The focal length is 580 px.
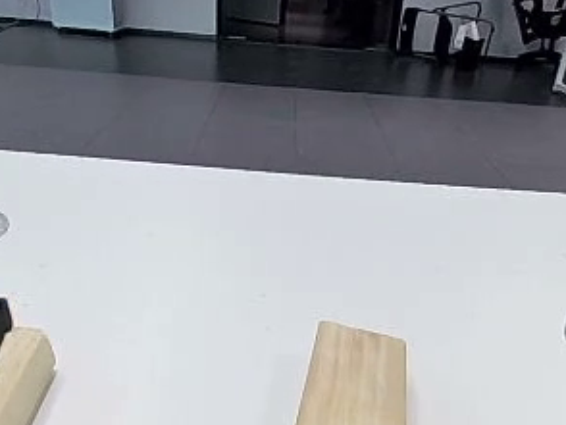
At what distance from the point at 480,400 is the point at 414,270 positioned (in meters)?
0.12

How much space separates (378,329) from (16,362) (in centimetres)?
15.6

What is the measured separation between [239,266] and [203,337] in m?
0.07

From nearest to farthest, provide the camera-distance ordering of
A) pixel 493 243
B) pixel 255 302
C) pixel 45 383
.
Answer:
pixel 45 383
pixel 255 302
pixel 493 243

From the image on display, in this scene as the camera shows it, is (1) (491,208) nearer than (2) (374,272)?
No

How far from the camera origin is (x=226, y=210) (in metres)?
0.39

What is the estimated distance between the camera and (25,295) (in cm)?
28.1

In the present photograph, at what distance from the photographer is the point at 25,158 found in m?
0.46

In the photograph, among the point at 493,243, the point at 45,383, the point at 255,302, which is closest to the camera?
the point at 45,383

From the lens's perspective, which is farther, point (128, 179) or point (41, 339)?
point (128, 179)

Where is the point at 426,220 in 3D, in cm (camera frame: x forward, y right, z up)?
(40.5, 10.0, -0.6)

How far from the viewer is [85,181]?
0.42 m

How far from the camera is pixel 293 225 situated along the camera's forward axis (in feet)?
1.24

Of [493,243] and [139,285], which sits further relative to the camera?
[493,243]

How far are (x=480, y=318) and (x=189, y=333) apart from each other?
0.477 feet

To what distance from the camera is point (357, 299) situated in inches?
11.83

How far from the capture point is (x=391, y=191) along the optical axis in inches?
17.81

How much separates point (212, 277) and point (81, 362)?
0.09 meters

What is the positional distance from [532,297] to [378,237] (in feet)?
0.33

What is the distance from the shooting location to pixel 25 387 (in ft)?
0.66

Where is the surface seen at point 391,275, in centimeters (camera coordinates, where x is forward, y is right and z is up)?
(32.6, 6.2, -3.6)

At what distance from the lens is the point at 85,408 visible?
21.2cm

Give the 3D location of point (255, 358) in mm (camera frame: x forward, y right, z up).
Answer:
(246, -12, -63)
